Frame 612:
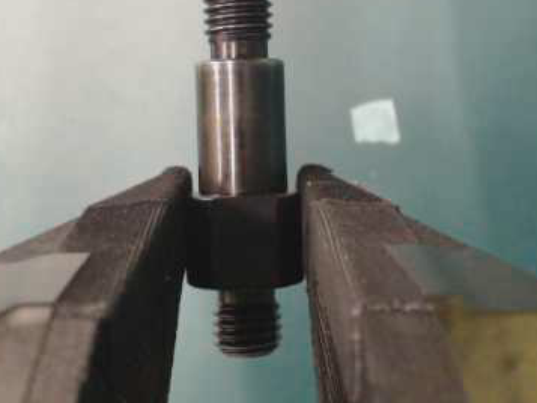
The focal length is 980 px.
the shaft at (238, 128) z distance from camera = 157 millimeters
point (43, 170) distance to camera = 270 millimeters
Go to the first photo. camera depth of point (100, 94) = 278 millimeters
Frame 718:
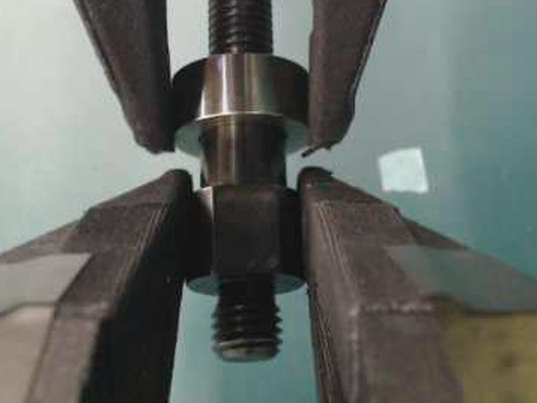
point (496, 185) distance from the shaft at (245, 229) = 117 millimeters
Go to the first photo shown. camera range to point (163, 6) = 288 millimeters
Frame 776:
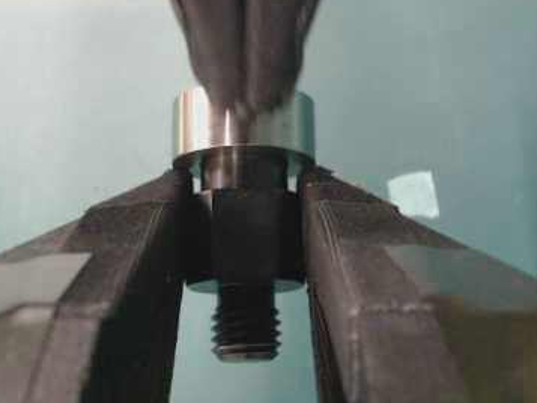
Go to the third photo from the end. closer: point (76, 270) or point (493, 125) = Point (76, 270)
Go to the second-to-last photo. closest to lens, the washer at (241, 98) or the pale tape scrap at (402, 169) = The washer
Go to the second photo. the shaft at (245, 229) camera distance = 156 millimeters
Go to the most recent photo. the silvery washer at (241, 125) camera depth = 154 millimeters
